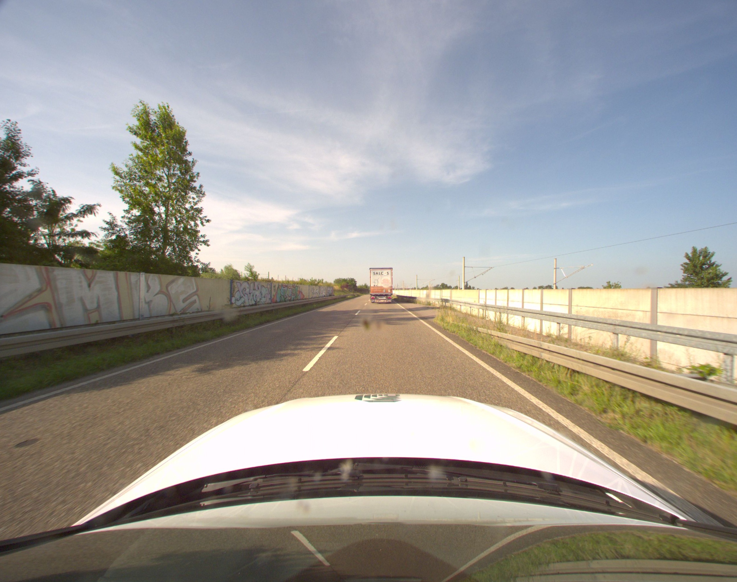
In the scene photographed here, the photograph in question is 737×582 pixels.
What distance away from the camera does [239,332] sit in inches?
404

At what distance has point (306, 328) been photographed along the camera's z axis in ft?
35.7

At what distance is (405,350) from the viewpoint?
22.2 feet

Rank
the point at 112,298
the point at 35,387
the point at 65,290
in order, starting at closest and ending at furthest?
1. the point at 35,387
2. the point at 65,290
3. the point at 112,298

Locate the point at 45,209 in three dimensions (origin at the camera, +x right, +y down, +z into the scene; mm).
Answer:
(-14361, -3473, 12060)

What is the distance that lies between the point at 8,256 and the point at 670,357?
83.6ft

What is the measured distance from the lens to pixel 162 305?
1086 centimetres

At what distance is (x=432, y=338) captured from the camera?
8433 millimetres

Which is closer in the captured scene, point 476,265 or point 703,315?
point 703,315

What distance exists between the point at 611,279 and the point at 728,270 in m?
14.3

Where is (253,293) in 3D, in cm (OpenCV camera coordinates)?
(-819, 29, 1882)

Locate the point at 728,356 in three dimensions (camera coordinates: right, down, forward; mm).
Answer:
(5544, 1032, 4309)

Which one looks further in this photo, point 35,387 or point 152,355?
point 152,355

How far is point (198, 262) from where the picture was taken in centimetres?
1682

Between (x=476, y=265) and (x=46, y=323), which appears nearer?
(x=46, y=323)

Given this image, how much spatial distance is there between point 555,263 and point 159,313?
43.5m

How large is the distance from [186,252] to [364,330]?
41.6ft

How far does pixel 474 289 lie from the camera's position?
3244 cm

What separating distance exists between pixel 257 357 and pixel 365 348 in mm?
2582

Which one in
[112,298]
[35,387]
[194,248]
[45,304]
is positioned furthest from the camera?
[194,248]

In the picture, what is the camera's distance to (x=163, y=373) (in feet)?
17.1

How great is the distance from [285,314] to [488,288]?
70.0 ft

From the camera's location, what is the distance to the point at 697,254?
149 feet
